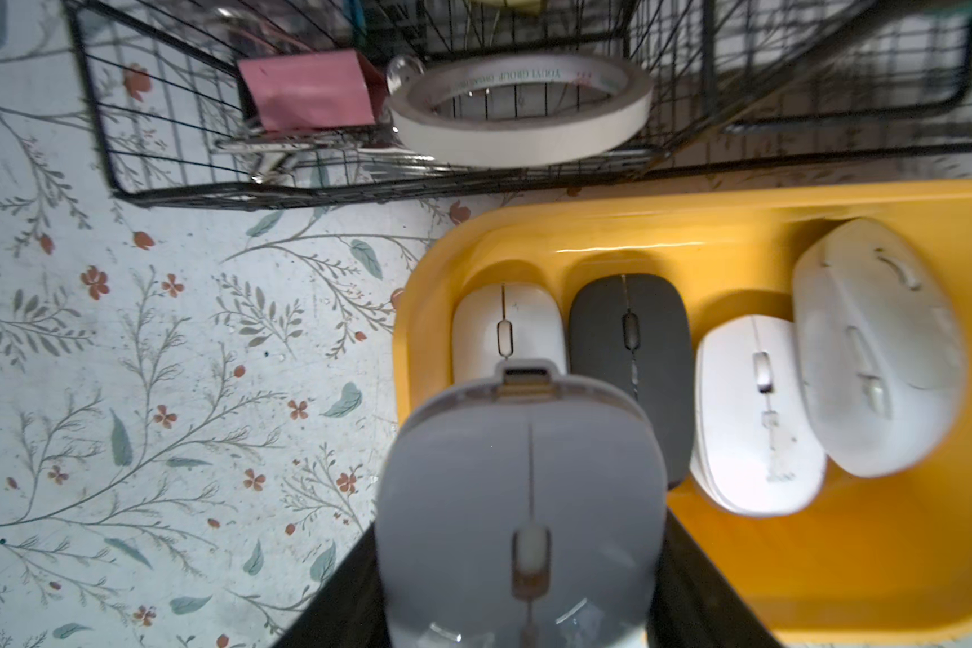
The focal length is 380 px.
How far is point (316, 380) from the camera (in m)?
0.214
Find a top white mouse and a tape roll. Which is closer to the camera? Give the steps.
Top white mouse: at (509, 322), depth ≈ 17.9 cm
Tape roll: at (531, 142), depth ≈ 10.3 cm
Comparison: 10.3 < 17.9
Answer: tape roll
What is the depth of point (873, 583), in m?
0.151
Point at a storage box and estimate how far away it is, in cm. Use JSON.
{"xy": [910, 555], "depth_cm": 15.6}
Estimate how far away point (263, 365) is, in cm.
21.5
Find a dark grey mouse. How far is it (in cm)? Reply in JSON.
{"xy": [629, 336], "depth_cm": 17.2}
